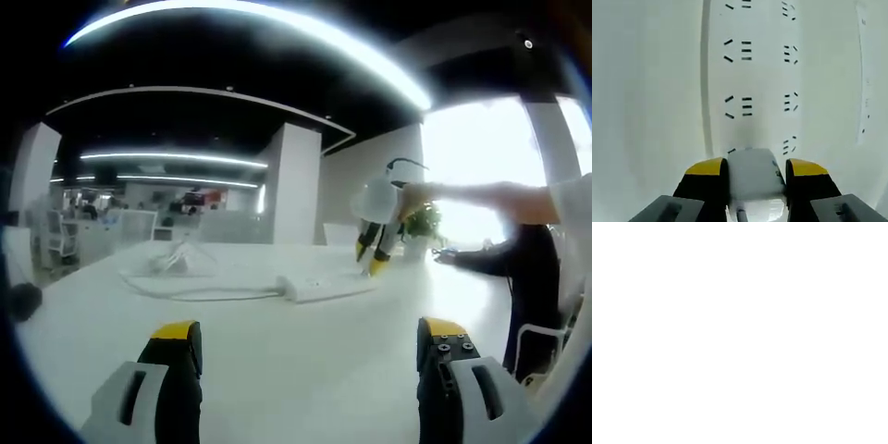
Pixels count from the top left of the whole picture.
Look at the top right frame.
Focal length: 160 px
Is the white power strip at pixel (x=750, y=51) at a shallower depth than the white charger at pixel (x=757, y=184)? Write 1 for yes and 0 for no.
0
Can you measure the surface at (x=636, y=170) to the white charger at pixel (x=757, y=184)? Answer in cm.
Estimated: 13.4 cm.
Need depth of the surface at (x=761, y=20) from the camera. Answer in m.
Depth: 0.119 m.
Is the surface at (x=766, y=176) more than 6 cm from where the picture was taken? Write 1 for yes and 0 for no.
1
